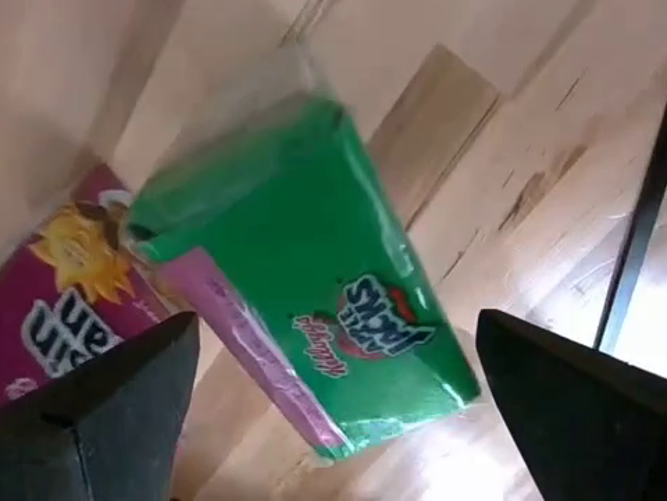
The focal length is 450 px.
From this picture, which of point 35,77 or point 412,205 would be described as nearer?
point 35,77

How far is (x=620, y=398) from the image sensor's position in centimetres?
6.8

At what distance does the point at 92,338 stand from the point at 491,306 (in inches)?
7.64

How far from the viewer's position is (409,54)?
0.582ft

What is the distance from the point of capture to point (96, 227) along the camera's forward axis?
0.486 feet

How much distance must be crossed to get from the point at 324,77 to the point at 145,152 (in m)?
0.08

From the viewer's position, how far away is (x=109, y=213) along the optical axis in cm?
15.9

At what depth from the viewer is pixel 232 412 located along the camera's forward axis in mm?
254

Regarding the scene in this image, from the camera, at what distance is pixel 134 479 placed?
72 mm

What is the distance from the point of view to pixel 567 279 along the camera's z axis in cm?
24.3

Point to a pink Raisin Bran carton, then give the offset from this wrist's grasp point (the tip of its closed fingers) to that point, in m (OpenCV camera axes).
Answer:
(28, 341), offset (-0.077, 0.004, -0.005)

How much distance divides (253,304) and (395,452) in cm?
23.3

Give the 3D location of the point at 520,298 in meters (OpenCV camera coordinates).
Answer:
(0.098, 0.025, 0.245)

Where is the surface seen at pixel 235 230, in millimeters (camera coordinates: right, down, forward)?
(-20, -4, 92)

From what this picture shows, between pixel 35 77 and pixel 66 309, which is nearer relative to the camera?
pixel 66 309

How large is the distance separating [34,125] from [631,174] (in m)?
0.26

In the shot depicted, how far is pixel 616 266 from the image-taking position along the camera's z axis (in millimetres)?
244

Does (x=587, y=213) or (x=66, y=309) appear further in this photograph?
(x=587, y=213)
